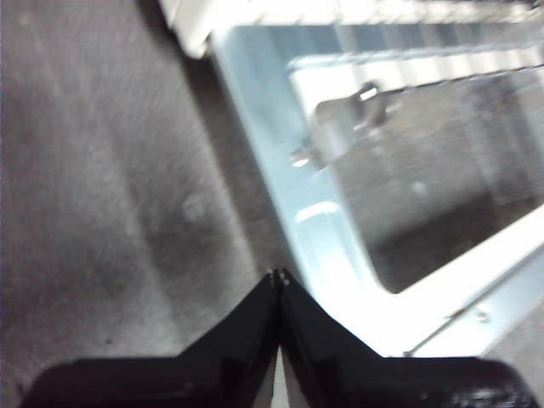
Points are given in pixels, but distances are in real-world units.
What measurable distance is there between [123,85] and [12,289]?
9.3 centimetres

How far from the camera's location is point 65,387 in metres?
0.053

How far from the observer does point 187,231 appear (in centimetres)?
16.9

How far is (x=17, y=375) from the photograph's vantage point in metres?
0.128

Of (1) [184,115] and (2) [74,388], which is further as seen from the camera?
(1) [184,115]

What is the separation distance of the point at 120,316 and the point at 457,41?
0.261 m

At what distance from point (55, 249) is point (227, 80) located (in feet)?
0.294

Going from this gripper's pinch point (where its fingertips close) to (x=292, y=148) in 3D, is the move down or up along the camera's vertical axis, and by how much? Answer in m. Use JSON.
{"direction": "up", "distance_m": 0.052}

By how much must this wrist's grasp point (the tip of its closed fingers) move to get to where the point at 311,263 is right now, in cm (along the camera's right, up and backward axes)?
(1.1, 0.8, -1.9)

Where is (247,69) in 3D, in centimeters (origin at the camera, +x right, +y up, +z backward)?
(-1.2, 5.4, -15.4)

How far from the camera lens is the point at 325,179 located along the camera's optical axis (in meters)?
0.157

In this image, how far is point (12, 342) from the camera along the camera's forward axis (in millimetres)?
130

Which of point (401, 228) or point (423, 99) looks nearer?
point (401, 228)

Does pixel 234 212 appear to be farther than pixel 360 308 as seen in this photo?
Yes

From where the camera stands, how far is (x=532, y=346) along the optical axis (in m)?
0.268

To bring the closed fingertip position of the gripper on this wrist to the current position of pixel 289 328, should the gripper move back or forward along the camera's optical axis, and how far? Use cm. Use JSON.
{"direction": "back", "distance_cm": 2.6}

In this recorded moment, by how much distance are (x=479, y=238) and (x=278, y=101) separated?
0.188 meters

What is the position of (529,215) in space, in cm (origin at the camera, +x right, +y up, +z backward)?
(15.2, -0.7, -23.5)

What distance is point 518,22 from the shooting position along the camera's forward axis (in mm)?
286

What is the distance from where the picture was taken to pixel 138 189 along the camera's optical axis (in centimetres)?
16.3

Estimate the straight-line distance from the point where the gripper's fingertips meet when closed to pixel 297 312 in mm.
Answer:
26

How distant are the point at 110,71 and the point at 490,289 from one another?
207mm

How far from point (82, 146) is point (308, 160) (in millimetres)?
91

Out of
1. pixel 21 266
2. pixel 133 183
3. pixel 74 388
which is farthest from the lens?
pixel 133 183

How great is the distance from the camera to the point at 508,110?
329mm

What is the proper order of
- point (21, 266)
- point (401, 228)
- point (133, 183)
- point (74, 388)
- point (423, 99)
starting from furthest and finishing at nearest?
1. point (423, 99)
2. point (401, 228)
3. point (133, 183)
4. point (21, 266)
5. point (74, 388)

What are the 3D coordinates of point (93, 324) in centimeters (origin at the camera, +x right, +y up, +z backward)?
(-6.8, -4.4, -14.3)
